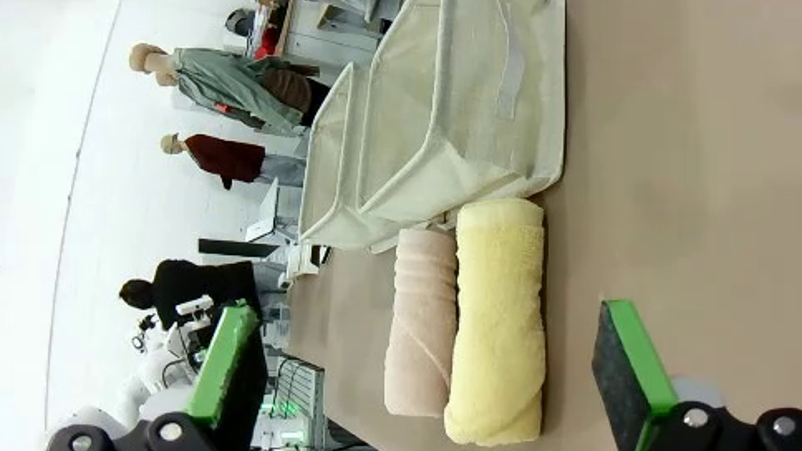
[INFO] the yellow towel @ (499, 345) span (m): 0.210
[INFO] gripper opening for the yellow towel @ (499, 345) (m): 0.070
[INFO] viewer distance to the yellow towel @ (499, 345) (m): 0.480
